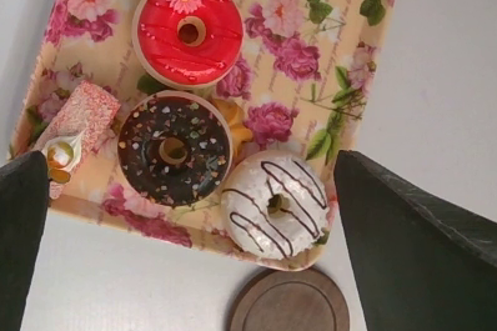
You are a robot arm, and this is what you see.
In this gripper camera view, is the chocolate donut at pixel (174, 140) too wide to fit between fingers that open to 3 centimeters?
yep
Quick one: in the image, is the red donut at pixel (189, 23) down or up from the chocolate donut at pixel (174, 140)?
up
